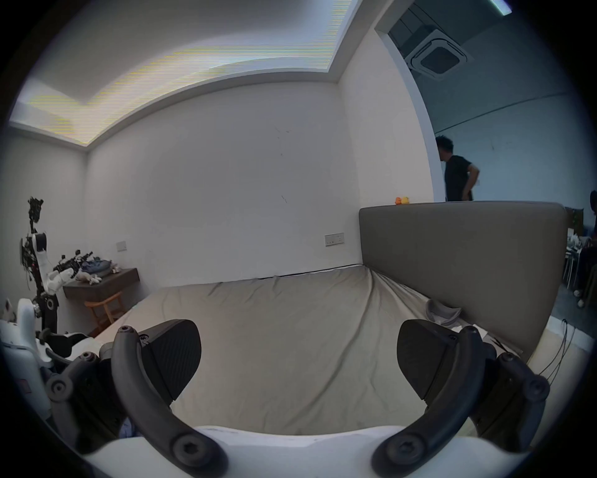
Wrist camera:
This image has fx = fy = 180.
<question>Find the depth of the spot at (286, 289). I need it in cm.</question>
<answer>122.9 centimeters</answer>
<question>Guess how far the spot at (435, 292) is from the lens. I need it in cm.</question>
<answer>68.9 centimeters</answer>
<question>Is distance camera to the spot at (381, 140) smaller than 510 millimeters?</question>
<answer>No</answer>
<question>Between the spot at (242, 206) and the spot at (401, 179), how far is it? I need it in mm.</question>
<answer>1206 millimeters</answer>
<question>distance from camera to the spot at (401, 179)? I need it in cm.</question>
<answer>94.0 centimeters</answer>
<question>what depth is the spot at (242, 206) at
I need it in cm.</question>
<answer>141.3 centimeters</answer>
